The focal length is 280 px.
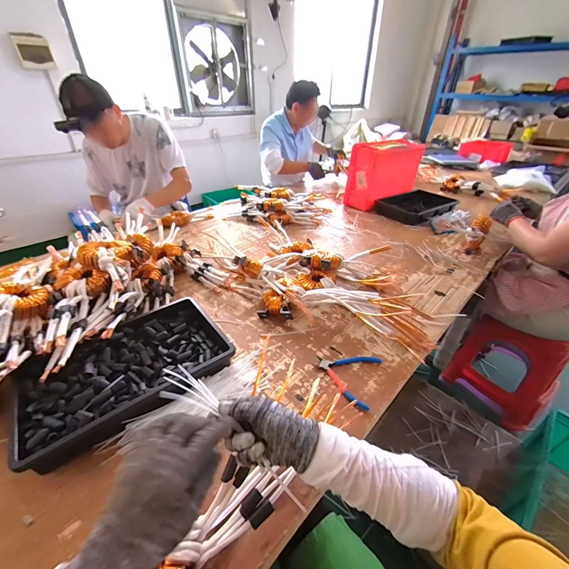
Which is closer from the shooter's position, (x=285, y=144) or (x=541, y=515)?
(x=541, y=515)

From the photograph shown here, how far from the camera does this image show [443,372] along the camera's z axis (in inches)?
54.63

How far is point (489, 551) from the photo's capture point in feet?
0.90

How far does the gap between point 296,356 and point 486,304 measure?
0.89 meters

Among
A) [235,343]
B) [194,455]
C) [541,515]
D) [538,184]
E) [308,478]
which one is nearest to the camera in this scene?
[194,455]

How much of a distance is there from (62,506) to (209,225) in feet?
3.46

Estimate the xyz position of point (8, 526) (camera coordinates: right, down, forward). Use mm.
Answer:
(-401, 351, 402)

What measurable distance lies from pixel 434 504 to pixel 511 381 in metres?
1.63

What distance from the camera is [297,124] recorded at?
1.68 meters

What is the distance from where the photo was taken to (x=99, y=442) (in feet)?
1.54

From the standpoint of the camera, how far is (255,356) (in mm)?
643

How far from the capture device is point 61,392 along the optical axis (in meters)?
0.51

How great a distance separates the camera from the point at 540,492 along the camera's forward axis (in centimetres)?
91.0

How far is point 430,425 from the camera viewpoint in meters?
1.10

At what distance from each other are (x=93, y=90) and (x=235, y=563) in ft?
4.63

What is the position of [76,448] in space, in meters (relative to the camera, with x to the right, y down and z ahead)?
(-0.341, 0.268, 0.455)

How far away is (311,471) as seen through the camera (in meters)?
0.33

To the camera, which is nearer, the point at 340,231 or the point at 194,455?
the point at 194,455

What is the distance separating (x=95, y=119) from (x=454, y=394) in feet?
6.34

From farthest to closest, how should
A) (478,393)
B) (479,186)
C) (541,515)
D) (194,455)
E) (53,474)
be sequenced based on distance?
(479,186), (478,393), (541,515), (53,474), (194,455)

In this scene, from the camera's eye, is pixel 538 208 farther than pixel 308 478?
Yes

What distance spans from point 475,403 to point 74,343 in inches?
61.98

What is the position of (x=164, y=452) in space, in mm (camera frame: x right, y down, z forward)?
(-111, 154, 255)
